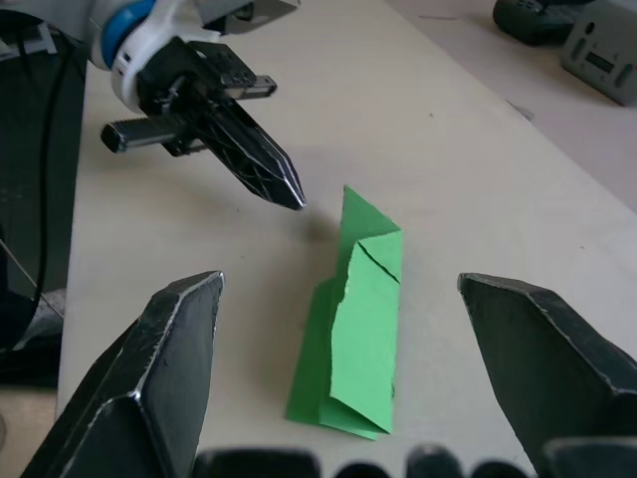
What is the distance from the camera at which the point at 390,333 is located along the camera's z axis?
183mm

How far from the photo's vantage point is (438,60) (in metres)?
0.41

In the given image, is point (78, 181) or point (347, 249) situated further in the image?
point (78, 181)

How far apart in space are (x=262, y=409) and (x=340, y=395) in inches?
1.56

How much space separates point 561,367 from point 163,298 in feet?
0.24

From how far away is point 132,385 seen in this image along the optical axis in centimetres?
5.8

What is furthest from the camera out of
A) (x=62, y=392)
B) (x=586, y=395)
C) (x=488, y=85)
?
(x=488, y=85)

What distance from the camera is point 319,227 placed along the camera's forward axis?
243mm

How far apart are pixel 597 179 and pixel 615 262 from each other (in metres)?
0.09

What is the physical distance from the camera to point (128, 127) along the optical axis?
7.27 inches

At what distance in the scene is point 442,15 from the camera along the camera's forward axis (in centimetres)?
49.8

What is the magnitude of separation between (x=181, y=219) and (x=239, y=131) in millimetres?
67

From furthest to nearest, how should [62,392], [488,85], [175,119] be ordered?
[488,85] → [175,119] → [62,392]

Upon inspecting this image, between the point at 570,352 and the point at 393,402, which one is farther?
the point at 393,402

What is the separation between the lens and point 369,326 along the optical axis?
17.5 cm

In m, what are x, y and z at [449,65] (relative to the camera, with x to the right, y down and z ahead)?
(0.136, -0.177, 0.400)

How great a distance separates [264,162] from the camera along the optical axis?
211mm

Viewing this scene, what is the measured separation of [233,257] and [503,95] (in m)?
0.31

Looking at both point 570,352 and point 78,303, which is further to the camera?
point 78,303

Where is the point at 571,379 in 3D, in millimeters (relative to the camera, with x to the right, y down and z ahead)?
(43, 24, 65)

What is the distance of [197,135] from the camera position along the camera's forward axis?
21.8cm

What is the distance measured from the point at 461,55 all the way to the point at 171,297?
0.45 metres

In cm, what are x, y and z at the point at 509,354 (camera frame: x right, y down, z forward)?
(4.0, 2.5, 8.1)
